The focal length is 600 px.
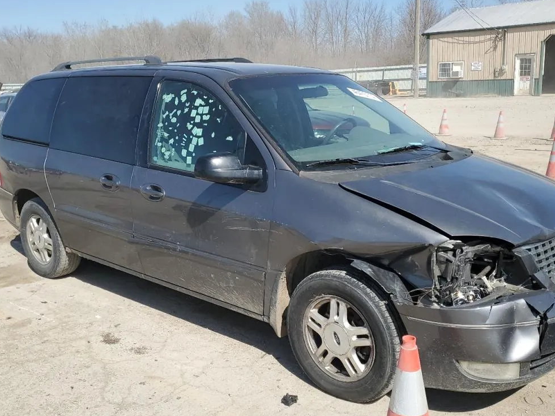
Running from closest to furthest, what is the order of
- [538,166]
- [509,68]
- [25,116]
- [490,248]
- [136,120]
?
1. [490,248]
2. [136,120]
3. [25,116]
4. [538,166]
5. [509,68]

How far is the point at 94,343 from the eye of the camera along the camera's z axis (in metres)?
4.33

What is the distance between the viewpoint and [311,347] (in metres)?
3.46

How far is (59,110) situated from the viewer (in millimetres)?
5225

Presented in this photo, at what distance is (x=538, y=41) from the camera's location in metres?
32.7

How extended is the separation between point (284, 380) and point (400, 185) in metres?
1.41

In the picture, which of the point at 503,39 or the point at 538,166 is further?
the point at 503,39

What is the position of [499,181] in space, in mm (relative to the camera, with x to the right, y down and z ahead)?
(1340, -157, 3564)

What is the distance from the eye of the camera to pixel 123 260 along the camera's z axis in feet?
15.2

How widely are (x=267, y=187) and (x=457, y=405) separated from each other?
166 cm

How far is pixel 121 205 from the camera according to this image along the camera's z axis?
4430mm

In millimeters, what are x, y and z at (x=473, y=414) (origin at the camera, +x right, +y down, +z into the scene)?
(1086, 1144, 3253)

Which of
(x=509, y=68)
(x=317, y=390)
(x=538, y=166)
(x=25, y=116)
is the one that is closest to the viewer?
(x=317, y=390)

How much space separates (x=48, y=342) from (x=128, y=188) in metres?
1.28

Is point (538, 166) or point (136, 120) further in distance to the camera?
point (538, 166)

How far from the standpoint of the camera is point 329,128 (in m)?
4.12

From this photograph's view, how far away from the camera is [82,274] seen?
19.3 ft

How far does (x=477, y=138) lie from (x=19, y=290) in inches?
516

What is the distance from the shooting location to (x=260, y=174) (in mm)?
3550

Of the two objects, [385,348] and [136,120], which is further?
[136,120]

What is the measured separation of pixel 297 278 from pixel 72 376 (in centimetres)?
162

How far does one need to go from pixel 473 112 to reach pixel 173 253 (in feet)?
76.0

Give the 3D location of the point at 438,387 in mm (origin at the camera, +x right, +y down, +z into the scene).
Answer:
(830, 925, 3027)
